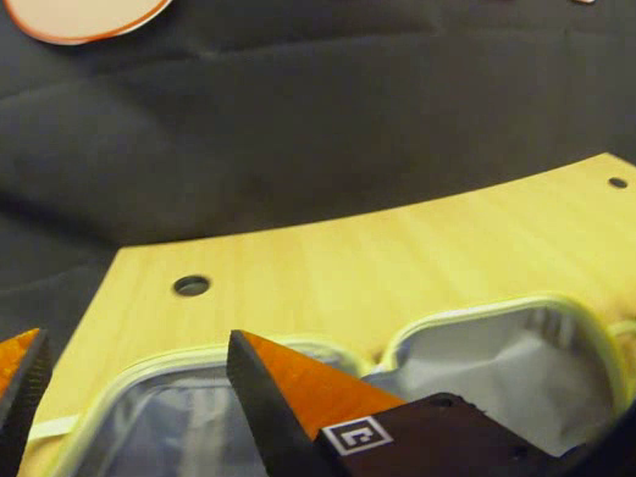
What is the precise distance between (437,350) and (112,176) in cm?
53.4

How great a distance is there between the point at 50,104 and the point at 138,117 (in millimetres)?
140

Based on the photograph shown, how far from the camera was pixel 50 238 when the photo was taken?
55.9 centimetres

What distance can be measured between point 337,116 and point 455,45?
253 millimetres

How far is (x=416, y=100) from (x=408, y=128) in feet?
0.175

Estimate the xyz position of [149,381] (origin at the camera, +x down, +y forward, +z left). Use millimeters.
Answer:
(150, 307, 133)

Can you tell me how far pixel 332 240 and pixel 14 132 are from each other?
0.551 metres

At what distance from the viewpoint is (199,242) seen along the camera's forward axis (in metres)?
0.652

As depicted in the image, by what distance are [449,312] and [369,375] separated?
4.26 inches

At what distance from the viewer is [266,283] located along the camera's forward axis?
0.550 meters

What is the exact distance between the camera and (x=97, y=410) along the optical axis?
0.257m

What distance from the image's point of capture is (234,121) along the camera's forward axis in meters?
0.537

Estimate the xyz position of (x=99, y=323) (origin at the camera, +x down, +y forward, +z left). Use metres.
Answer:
(0.138, 0.441, 0.268)

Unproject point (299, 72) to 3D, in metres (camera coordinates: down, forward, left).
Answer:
(-0.260, 0.513, 0.011)

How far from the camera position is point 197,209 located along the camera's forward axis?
0.614 m

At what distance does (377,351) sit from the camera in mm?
427

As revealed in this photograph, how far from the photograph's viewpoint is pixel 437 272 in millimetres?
555

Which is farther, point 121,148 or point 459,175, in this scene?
point 459,175

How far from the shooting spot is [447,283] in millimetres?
532

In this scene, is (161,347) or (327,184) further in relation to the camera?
(327,184)
